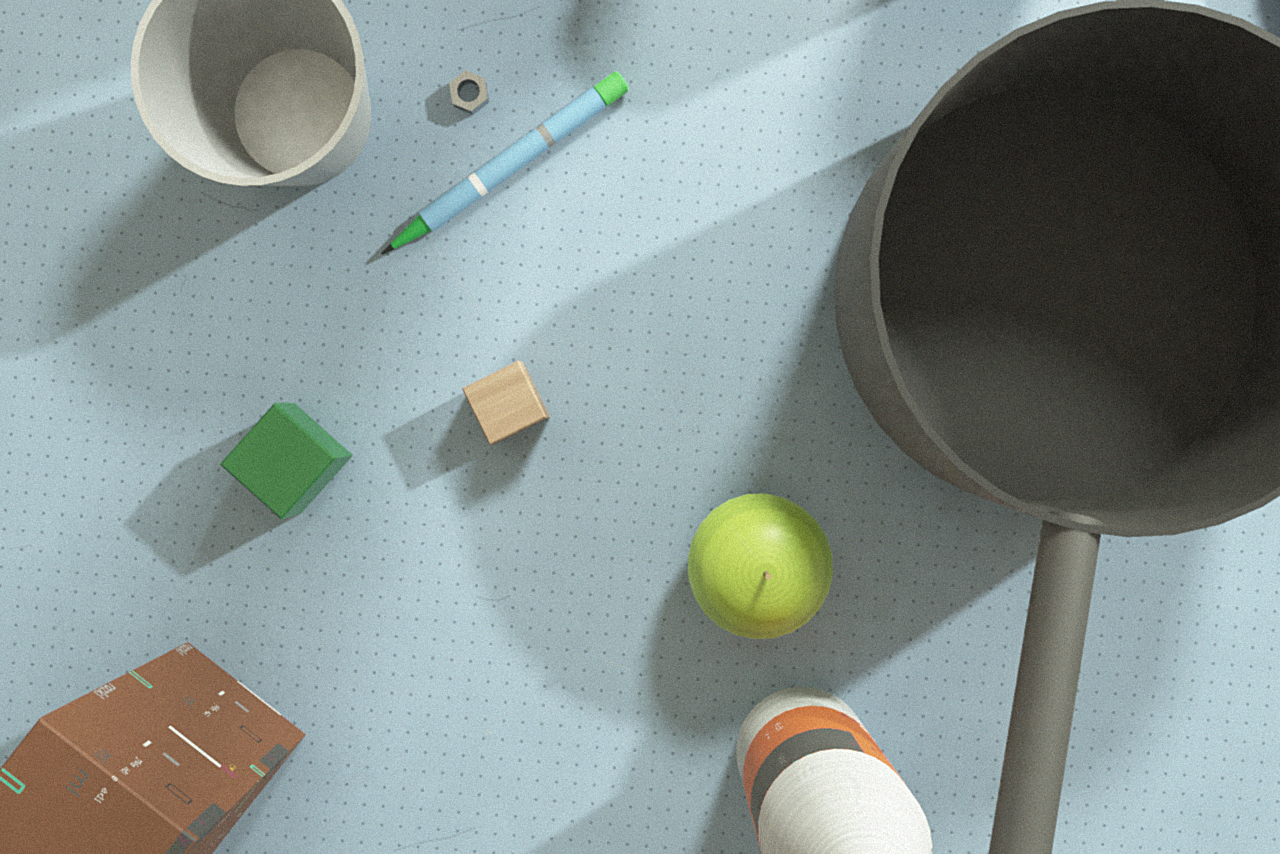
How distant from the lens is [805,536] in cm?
57.2

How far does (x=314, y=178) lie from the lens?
58.3cm

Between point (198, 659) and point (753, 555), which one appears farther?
point (198, 659)

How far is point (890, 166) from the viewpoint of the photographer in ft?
1.657

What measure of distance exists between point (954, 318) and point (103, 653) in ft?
1.368

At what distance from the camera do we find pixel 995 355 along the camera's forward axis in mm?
617

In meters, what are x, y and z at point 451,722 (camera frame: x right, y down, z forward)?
(-0.086, 0.135, 0.623)

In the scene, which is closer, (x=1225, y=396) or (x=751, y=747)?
(x=751, y=747)

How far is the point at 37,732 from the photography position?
0.468 metres

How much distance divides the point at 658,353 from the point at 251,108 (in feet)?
0.705

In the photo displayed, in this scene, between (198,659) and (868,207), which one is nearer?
(868,207)

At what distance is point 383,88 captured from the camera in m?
0.619

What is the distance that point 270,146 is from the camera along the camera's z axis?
0.616 m

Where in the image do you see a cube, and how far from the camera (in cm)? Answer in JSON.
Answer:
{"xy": [286, 459], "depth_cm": 58.6}

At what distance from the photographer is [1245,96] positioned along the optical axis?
1.808 ft

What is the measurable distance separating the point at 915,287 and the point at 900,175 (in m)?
0.051

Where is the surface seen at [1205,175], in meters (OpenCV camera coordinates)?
(0.256, -0.114, 0.616)

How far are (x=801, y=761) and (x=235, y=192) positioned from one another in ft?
1.165
